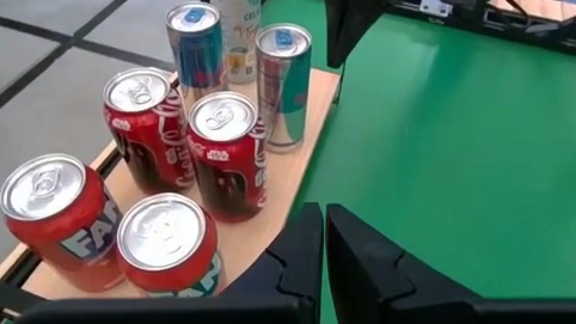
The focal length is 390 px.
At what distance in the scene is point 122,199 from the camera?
394 millimetres

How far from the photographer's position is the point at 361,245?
7.8cm

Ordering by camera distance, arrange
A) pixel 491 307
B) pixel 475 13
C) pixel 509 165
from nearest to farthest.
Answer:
pixel 491 307, pixel 509 165, pixel 475 13

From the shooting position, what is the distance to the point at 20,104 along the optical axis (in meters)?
1.67

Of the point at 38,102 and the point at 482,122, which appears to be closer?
the point at 482,122

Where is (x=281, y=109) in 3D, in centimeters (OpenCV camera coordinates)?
(-0.7, -5.4, 39.6)

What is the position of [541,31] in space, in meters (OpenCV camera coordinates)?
(0.438, -0.225, 0.656)

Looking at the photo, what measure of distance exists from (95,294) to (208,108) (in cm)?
18.2

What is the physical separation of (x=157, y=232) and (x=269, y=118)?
20.0 centimetres

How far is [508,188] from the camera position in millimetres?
474

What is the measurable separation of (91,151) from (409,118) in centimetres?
135.4

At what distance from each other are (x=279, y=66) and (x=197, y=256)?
19.4 cm

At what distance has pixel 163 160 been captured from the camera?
0.35m

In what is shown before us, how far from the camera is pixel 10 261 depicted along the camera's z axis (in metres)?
0.37

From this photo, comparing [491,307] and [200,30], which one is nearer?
[491,307]

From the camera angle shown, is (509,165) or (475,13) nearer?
(509,165)

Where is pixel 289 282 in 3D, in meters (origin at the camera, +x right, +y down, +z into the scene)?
(0.000, 0.020, 0.063)

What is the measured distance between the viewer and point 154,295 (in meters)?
0.24

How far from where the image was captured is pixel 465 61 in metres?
0.64

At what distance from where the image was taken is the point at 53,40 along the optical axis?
198.9 cm

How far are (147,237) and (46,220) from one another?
6.9 cm

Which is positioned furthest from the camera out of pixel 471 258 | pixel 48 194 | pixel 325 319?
pixel 471 258

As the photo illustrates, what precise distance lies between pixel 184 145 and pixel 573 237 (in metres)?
0.43
